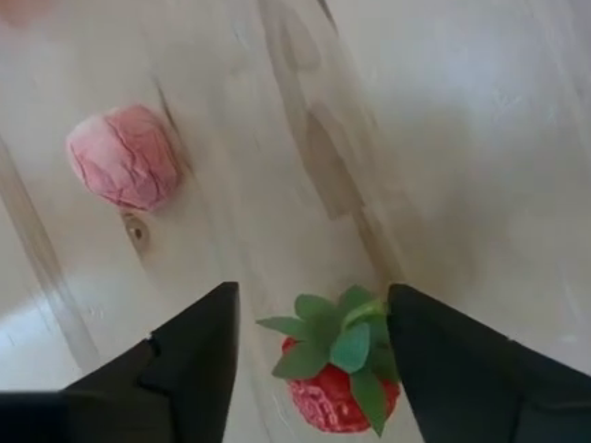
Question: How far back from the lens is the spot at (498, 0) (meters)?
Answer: Looking through the camera, the spot at (498, 0) is about 0.112 meters away.

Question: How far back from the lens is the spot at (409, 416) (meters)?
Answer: Looking through the camera, the spot at (409, 416) is about 0.134 meters away.

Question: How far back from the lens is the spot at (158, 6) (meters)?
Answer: Looking through the camera, the spot at (158, 6) is about 0.132 meters away.

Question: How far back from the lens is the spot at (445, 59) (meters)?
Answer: Looking through the camera, the spot at (445, 59) is about 0.117 meters away.

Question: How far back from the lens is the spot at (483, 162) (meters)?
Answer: Looking through the camera, the spot at (483, 162) is about 0.119 meters away.

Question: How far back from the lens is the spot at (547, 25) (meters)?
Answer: Looking through the camera, the spot at (547, 25) is about 0.111 meters away.

